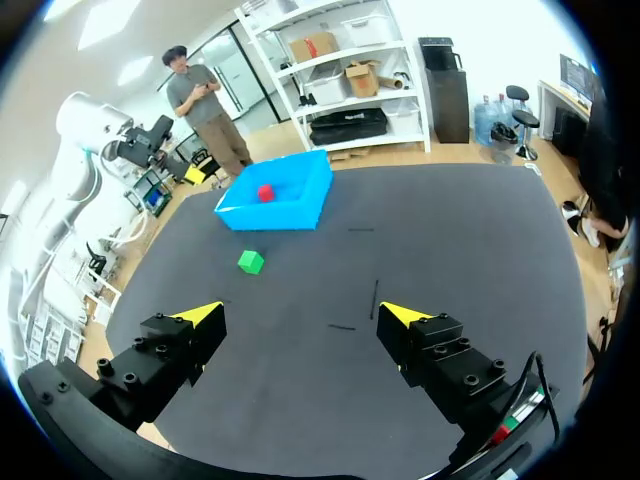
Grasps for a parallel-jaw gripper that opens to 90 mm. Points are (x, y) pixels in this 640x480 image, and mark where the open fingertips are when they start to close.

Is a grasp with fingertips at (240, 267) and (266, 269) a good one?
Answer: Yes

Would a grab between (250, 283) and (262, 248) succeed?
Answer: Yes

